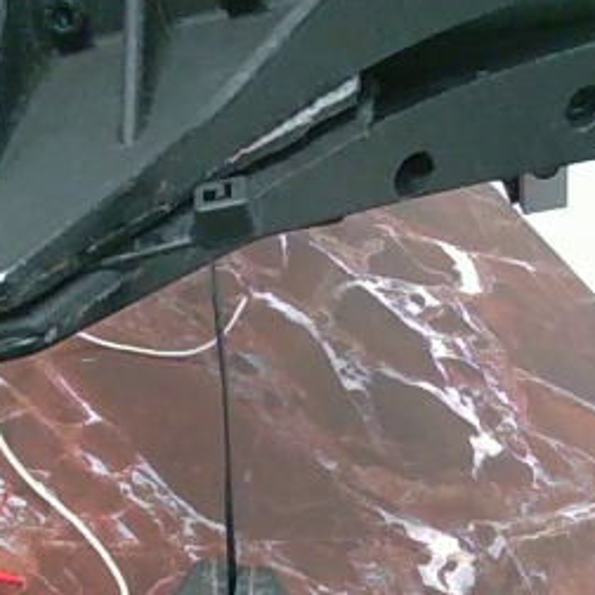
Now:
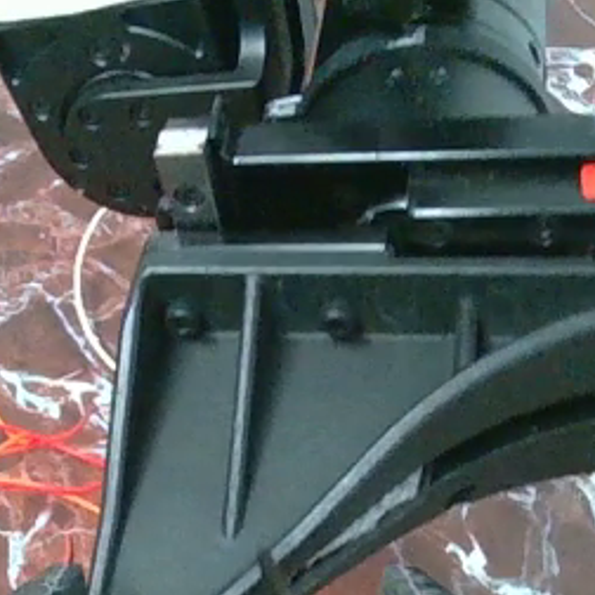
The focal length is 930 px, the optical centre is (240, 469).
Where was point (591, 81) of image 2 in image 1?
[425, 308]
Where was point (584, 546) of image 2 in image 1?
out of view
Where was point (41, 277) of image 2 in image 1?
out of view
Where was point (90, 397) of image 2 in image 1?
out of view
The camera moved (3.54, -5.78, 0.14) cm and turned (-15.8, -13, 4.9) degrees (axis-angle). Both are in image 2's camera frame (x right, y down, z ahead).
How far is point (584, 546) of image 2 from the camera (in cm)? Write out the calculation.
Same point in image 1: out of view, so can't triangulate
Depth by eye: about 34.1 cm
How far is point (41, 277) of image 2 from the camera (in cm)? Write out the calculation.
Same point in image 1: out of view, so can't triangulate
Depth by eye: about 37.4 cm
